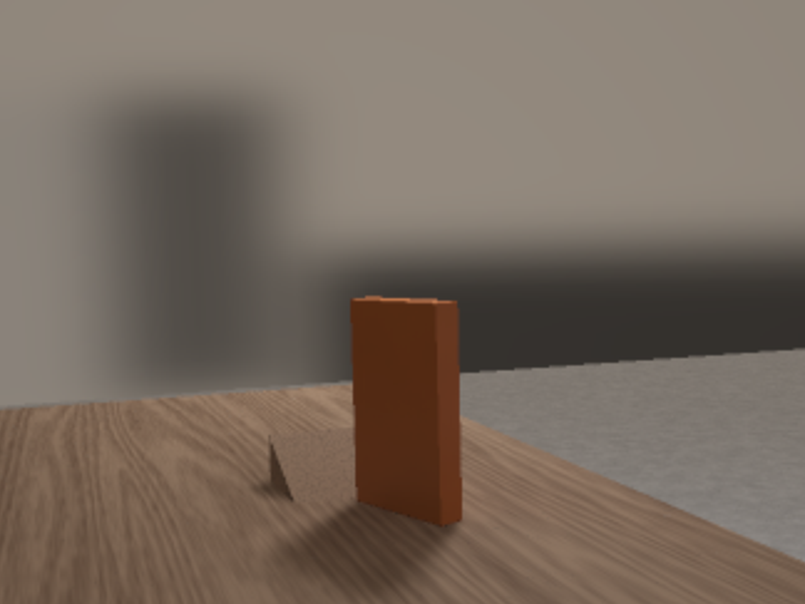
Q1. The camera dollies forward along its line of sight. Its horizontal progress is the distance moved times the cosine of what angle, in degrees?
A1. Roughly 4°

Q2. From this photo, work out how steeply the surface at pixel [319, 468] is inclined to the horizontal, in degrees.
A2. Roughly 26°

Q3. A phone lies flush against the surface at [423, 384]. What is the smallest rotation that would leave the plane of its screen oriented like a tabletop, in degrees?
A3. Roughly 90°

